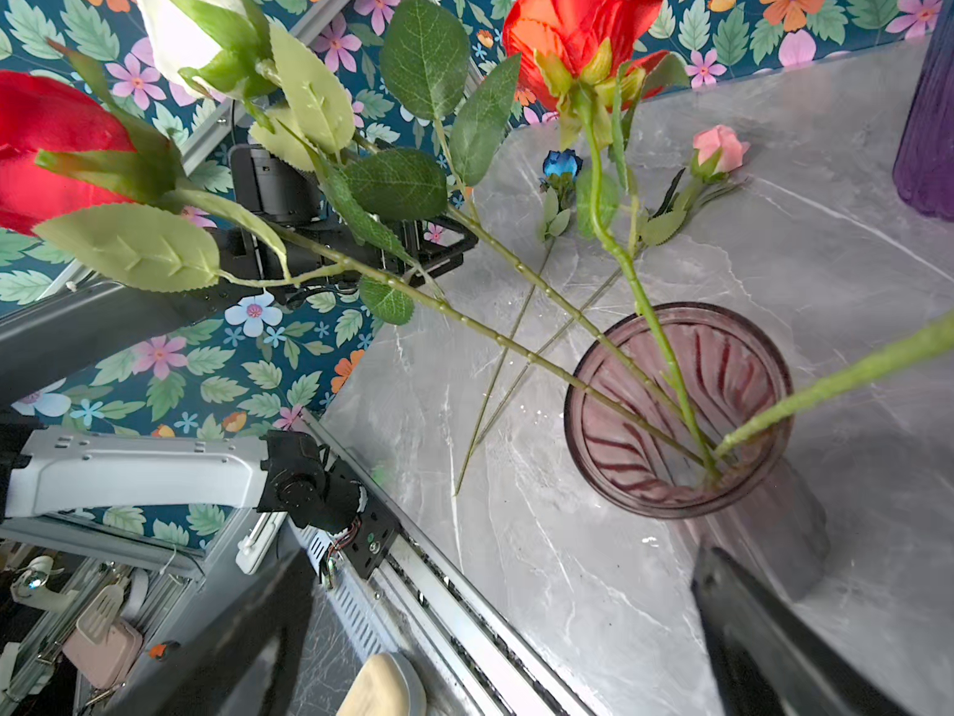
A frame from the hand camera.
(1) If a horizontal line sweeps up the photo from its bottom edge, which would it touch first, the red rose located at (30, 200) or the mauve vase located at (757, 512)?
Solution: the mauve vase
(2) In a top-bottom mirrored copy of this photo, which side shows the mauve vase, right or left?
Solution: right
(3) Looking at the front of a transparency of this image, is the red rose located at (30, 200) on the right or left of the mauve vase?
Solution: left
